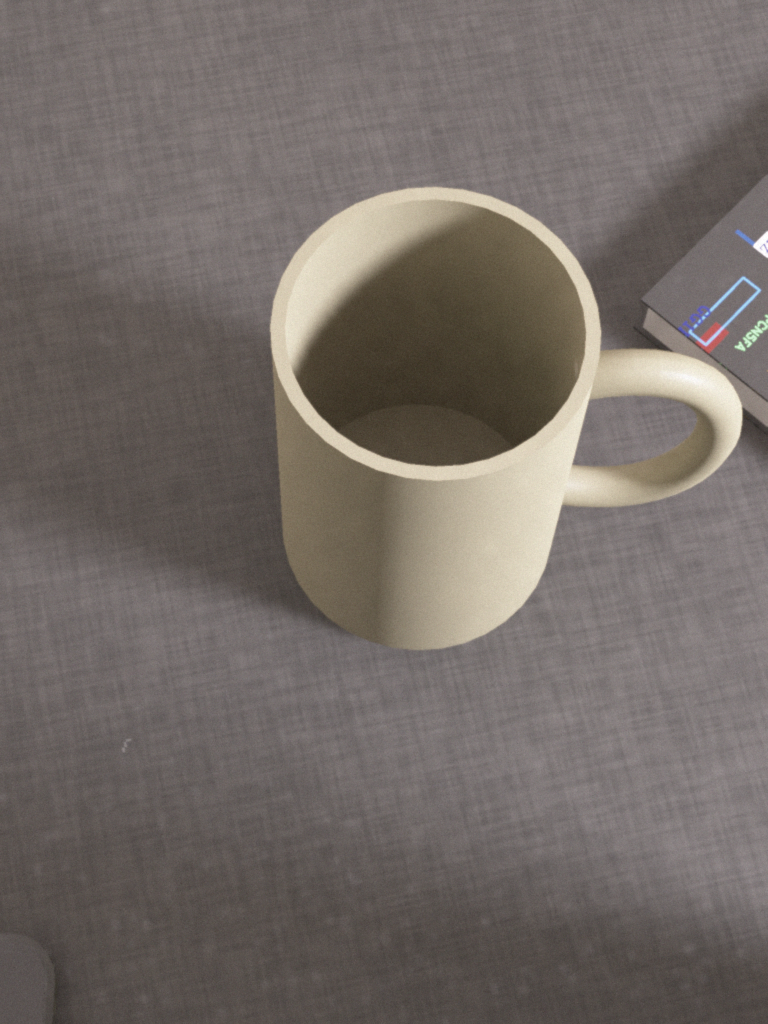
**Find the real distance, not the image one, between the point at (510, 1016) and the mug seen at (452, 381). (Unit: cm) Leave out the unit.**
15.3

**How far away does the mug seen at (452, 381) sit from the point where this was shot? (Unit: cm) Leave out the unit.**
50.8

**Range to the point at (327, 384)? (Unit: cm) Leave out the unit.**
49.0

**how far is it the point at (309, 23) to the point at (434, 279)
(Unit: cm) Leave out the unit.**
14.1

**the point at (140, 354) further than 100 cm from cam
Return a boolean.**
False

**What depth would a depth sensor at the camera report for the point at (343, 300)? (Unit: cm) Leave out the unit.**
45.9

